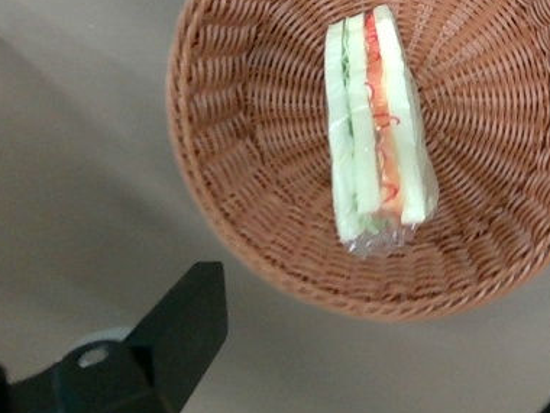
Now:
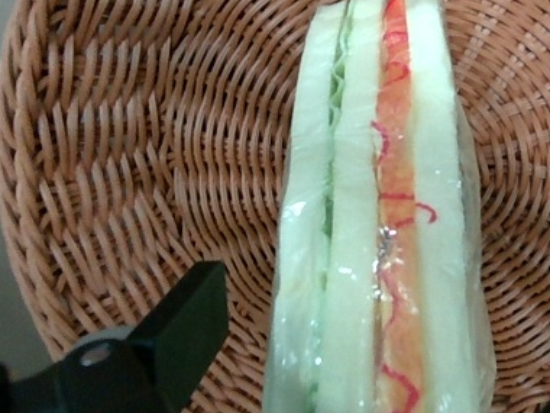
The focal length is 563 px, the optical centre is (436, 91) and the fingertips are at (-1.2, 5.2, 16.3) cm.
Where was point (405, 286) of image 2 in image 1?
[388, 151]
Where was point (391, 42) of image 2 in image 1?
[370, 41]
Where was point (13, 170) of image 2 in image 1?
[181, 130]
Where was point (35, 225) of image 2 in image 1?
[195, 158]
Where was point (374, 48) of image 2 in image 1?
[361, 45]
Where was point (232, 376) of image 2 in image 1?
[306, 236]
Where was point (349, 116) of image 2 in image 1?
[353, 81]
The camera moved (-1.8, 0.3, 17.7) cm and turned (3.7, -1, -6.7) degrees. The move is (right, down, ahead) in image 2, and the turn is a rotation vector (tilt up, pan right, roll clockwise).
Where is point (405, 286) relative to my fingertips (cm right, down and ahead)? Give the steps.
In image 1: (388, 151)
Lens distortion: small
Without the rotation = (388, 151) rotated by (-3.7, 1, 6.7) degrees = (389, 182)
Parallax in y = 182 − 286 = -104 px
Pixels from centre = 182 − 91 = 91 px
Depth = (focal length × move down − pixels from centre × move ahead) ÷ parallax = (563 × 0.3 − 91 × 17.7) ÷ (-104) = (168.9 − 1610.7) ÷ (-104) = -1441.8 ÷ (-104) = 13.9 cm
Right of the camera = (x − centre x) × depth ÷ focal length = (405 − 436) × 13.9 ÷ 563 = -0.8 cm
Down from the camera = (y − centre y) × depth ÷ focal length = (286 − 91) × 13.9 ÷ 563 = 4.8 cm
From the fingertips = (right, down, depth) − fingertips = (-0.8, 4.8, 13.9) − (-1.2, 5.2, 16.3) = (0.4, -0.4, -2.4) cm
Is that point where the fingertips would close? yes
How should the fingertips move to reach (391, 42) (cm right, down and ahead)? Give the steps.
In image 1: (370, 41)
Lens distortion: small
Without the rotation = (370, 41) rotated by (-3.7, 1, 6.7) degrees = (384, 71)
Parallax in y = 71 − 42 = 29 px
Pixels from centre = 71 − 91 = -20 px
Depth = (focal length × move down − pixels from centre × move ahead) ÷ parallax = (563 × 0.3 − (-20) × 17.7) ÷ 29 = (168.9 − (-354)) ÷ 29 = 522.9 ÷ 29 = 18.0 cm
Right of the camera = (x − centre x) × depth ÷ focal length = (391 − 436) × 18.0 ÷ 563 = -1.4 cm
Down from the camera = (y − centre y) × depth ÷ focal length = (42 − 91) × 18.0 ÷ 563 = -1.6 cm
From the fingertips = (right, down, depth) − fingertips = (-1.4, -1.6, 18.0) − (-1.2, 5.2, 16.3) = (-0.2, -6.8, 1.7) cm
Is that point where the fingertips would close? no
